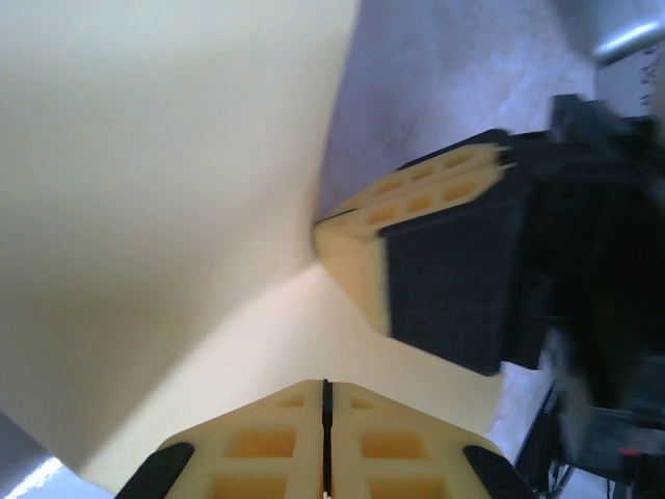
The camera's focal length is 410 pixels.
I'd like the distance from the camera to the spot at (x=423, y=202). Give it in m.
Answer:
The spot at (x=423, y=202) sits about 0.117 m away.
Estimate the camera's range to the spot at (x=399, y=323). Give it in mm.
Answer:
Its depth is about 120 mm.
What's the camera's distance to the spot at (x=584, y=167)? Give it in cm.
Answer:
Somewhere near 9.2 cm.
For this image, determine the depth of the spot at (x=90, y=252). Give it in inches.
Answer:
It's 3.6 in away.
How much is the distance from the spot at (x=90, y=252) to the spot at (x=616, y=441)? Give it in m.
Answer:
approx 0.128 m
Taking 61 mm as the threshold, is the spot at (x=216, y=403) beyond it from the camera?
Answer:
Yes.
